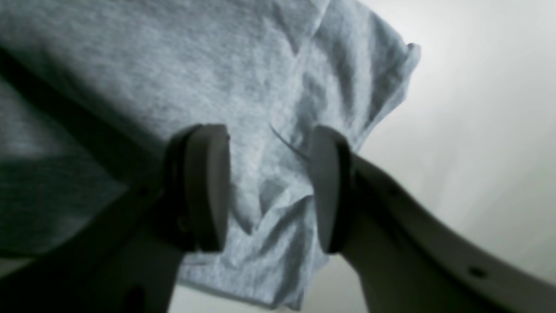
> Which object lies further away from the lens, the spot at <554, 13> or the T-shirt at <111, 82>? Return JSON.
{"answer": "spot at <554, 13>"}
